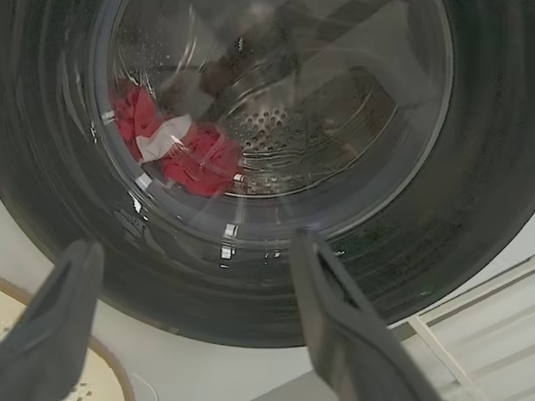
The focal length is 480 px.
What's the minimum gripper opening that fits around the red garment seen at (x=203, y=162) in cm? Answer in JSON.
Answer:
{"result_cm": 6.5}
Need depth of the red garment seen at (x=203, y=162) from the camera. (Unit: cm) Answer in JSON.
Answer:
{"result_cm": 49.7}
